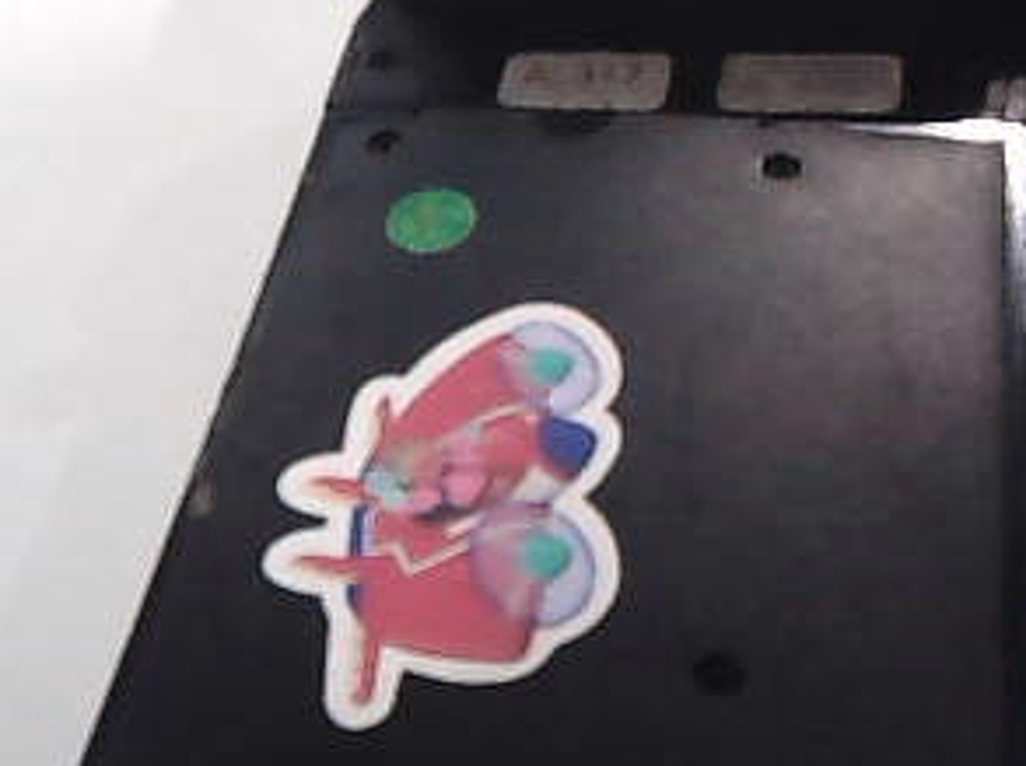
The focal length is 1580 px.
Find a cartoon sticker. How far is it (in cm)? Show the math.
Pixel: (456, 557)
Edges: (297, 590), (619, 445)
Apparent span = sqrt((619 - 297)**2 + (590 - 445)**2) = 353 px
Actual span ~ 3.5 cm
Distance from the camera = focal length * actual span / apparent span = 1580 * 3.5 / 353 = 15.7 cm
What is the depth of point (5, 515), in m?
0.189
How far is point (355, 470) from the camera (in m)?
0.157
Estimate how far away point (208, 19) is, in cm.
24.6
